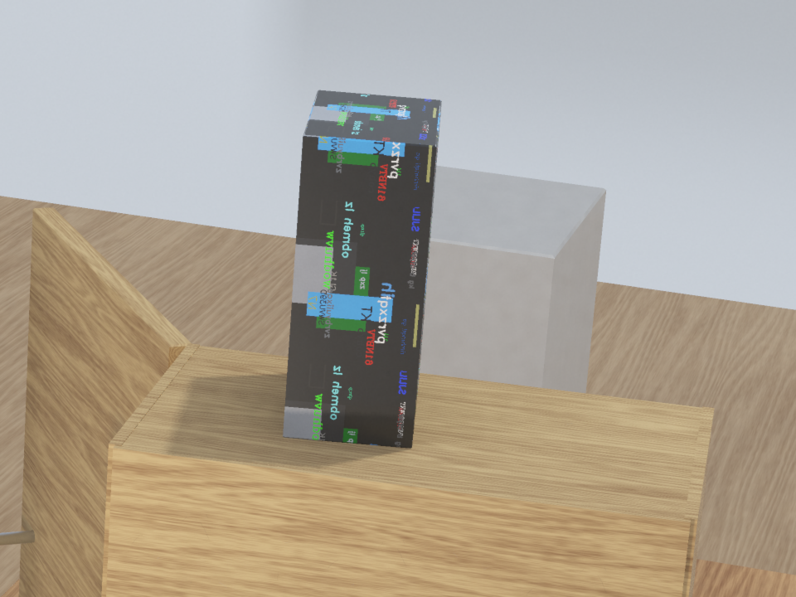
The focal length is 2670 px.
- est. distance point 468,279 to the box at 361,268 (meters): 2.86
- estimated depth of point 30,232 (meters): 5.80
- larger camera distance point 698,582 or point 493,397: point 698,582
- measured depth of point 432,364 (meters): 4.20
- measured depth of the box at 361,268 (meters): 1.29
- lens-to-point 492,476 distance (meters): 1.29
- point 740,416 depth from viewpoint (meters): 4.98
